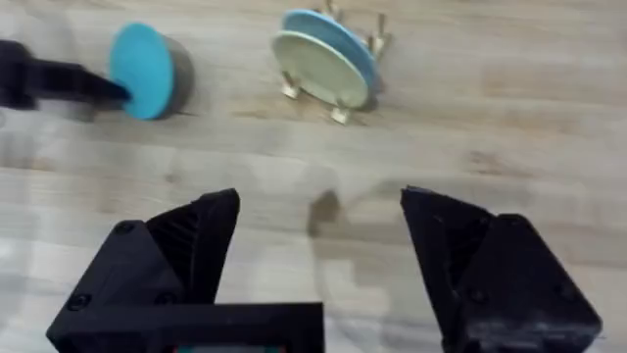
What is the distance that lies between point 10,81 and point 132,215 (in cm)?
19.0

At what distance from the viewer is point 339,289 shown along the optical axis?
0.421 m

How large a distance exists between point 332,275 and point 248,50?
0.300m

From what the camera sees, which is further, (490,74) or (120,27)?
(120,27)

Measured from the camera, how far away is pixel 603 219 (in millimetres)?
400

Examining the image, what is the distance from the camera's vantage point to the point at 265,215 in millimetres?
439

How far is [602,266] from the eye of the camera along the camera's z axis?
1.296 ft

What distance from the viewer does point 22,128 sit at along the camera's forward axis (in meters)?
0.482

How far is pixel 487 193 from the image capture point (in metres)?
0.415

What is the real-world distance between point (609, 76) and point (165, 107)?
54.1 cm

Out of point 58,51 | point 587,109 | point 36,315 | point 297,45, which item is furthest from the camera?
point 58,51

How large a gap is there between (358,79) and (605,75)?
30.5 cm

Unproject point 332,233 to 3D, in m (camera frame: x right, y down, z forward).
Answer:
(0.018, 0.075, 0.429)

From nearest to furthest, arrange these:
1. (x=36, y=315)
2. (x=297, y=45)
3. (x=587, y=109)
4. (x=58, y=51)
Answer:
(x=297, y=45), (x=587, y=109), (x=36, y=315), (x=58, y=51)

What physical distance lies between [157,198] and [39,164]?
0.566ft

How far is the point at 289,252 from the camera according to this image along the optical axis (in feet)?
1.415

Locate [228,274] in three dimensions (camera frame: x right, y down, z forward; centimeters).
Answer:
(-10.8, 12.5, 43.6)

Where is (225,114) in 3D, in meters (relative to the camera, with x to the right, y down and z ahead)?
(-0.117, -0.073, 0.456)

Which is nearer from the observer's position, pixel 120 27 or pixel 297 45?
pixel 297 45

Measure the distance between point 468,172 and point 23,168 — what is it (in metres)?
0.573

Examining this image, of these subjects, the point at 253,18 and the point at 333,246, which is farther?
the point at 253,18

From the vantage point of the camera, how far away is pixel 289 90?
1.426 feet

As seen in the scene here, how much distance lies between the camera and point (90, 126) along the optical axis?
47.2 cm
